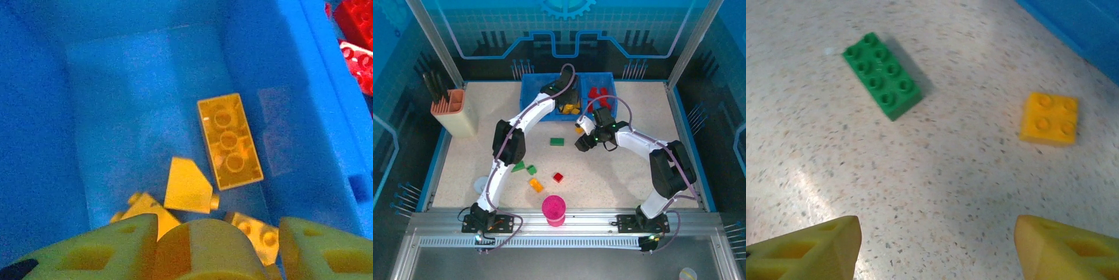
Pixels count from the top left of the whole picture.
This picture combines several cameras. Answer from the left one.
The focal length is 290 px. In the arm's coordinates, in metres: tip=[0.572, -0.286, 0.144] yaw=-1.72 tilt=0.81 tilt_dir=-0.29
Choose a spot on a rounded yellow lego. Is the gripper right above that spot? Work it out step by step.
Rounded yellow lego: at (208, 260)
Spot straight below the gripper: (218, 230)
Error right in the picture ≈ -0.005 m
Error up in the picture ≈ -0.007 m
Picture right, in the arm's axes = (cos(yaw), sin(yaw)) = (cos(-1.72), sin(-1.72)) = (-0.149, -0.989)
Picture up, in the arm's axes = (-sin(yaw), cos(yaw)) = (0.989, -0.149)
Move = error right · picture right + error up · picture up = -0.005 · (-0.149, -0.989) + (-0.007) · (0.989, -0.149) = (-0.006, 0.006) m
New position = tip + move = (0.572, -0.286) + (-0.006, 0.006) = (0.566, -0.280) m
Distance to move = √((-0.006)² + 0.006²) = 0.008 m
Lined up (within 0.02 m)? 0.008 < 0.02, so yes
